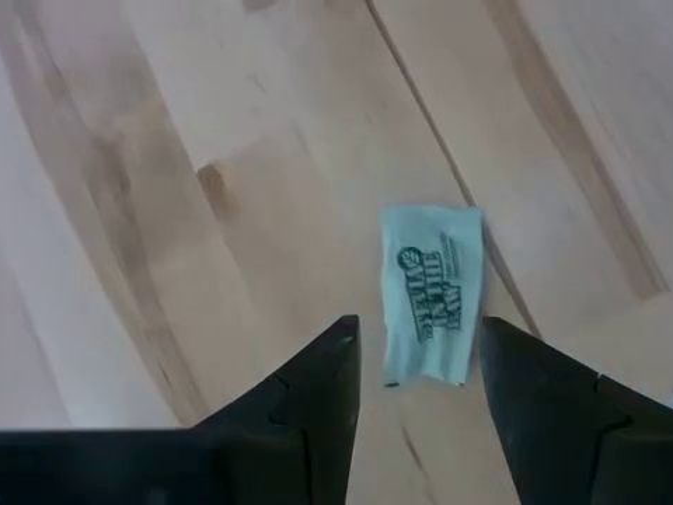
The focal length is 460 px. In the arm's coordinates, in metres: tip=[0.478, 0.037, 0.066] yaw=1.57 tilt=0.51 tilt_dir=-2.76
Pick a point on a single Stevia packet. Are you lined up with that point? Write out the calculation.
Single Stevia packet: at (429, 292)
Where the gripper would land: (438, 330)
Error right in the image ≈ -0.002 m
Error up in the image ≈ 0.012 m
Image right, in the arm's axes = (cos(yaw), sin(yaw)) = (cos(1.57), sin(1.57)) = (0.001, 1.000)
Image up, in the arm's axes = (-sin(yaw), cos(yaw)) = (-1.000, 0.001)
Move = error right × image right + error up × image up = -0.002 × (0.001, 1.000) + 0.012 × (-1.000, 0.001) = (-0.012, -0.002) m
New position = tip + move = (0.478, 0.037) + (-0.012, -0.002) = (0.466, 0.035) m
Distance to move = √((-0.012)² + (-0.002)²) = 0.012 m
Lined up (within 0.02 m)? 0.012 < 0.02, so yes
